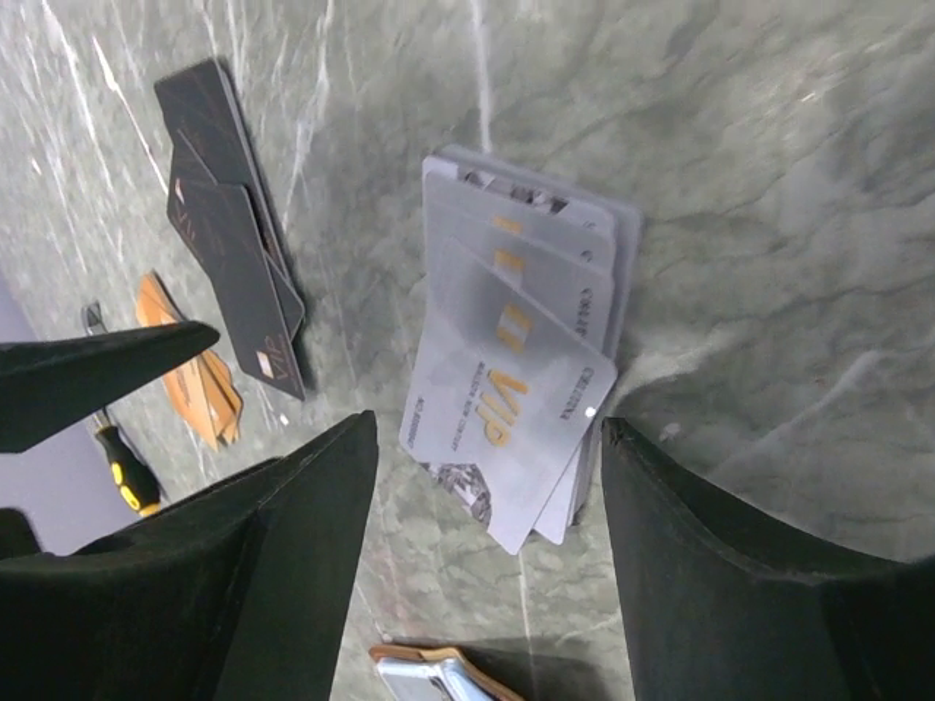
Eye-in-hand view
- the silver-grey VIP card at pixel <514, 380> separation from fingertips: 18 millimeters
